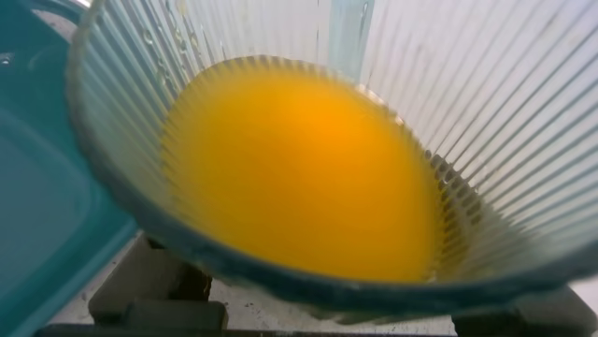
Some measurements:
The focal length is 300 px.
How far off is point (52, 306) from whoever took this picture? Report lengths in meters. 0.105
How far away from the viewer does point (51, 256) sit? Report lengths in meters. 0.166
Checking: how far is point (43, 251) from my camera right now? Report lengths in meters. 0.166
distance camera point (77, 185)
Report lengths in meters. 0.191
How far away from the viewer does point (35, 80) sit? Report lengths in meters. 0.178
distance camera point (83, 191)
Report lengths in meters. 0.191
